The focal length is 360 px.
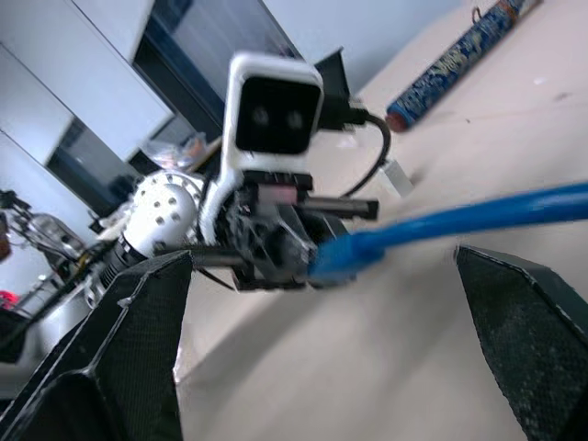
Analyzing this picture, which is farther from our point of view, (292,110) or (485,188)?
(485,188)

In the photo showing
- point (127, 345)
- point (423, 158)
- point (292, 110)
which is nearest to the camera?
point (127, 345)

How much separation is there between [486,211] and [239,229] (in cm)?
12.8

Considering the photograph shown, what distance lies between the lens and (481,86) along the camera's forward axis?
0.387 meters

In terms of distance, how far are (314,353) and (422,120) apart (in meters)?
0.305

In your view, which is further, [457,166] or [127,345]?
[457,166]

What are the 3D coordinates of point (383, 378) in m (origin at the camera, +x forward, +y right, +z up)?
(0.200, 0.052, -0.087)

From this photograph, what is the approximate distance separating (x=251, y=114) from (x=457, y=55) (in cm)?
35.7

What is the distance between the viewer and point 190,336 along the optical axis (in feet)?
1.304

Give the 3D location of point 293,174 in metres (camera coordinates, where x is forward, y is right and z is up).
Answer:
(0.193, 0.002, 0.025)

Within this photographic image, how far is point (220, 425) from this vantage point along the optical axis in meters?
0.258

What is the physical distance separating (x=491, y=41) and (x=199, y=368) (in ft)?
1.604

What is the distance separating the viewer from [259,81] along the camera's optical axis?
6.85 inches

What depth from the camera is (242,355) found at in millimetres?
307

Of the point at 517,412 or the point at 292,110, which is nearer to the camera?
the point at 517,412

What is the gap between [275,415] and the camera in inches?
9.09

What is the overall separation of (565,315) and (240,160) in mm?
161

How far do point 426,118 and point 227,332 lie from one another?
0.322 meters

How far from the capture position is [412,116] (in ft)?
1.397

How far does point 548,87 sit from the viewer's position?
0.981 feet

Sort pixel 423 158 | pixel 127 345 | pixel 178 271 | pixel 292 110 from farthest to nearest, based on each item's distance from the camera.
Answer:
pixel 423 158
pixel 292 110
pixel 178 271
pixel 127 345

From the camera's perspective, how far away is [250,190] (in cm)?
18.4

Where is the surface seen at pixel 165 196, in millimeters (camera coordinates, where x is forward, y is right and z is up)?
(261, -89, 17)
